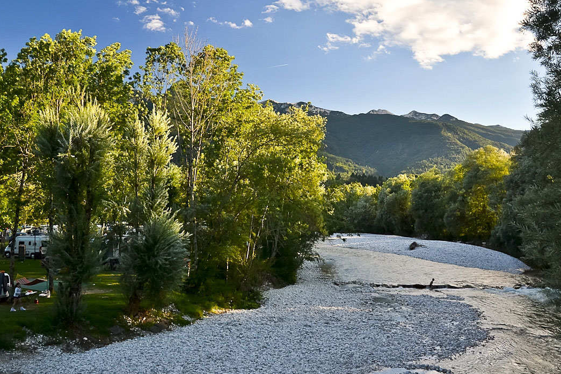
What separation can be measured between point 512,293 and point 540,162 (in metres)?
24.2

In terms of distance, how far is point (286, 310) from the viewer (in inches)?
963

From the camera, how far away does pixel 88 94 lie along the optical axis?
2444 cm

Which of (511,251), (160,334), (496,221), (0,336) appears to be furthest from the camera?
(496,221)

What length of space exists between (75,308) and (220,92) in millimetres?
15968

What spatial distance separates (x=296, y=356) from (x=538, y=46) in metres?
12.8

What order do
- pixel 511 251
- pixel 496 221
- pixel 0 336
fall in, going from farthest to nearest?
pixel 496 221 → pixel 511 251 → pixel 0 336

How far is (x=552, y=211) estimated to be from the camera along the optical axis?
976cm

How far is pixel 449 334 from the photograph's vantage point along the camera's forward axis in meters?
19.5

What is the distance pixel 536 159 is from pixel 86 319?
17.7m

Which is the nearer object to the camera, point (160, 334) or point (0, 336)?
point (0, 336)

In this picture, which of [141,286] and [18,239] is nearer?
[141,286]

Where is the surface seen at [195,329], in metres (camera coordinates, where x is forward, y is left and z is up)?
(19.45, 4.00, -6.67)

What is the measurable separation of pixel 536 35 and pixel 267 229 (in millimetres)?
22689

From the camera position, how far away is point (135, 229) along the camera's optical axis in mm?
20893

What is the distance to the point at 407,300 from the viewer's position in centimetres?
2880

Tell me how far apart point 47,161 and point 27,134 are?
8.36m

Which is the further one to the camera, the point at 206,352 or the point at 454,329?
the point at 454,329

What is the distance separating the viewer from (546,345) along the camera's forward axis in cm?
1761

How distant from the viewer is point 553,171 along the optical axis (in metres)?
10.8

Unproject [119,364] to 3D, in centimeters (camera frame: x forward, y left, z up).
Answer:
(1434, 558, -613)

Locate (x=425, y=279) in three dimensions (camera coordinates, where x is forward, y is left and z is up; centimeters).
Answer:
(3858, -1319, -838)

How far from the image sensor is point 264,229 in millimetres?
31886
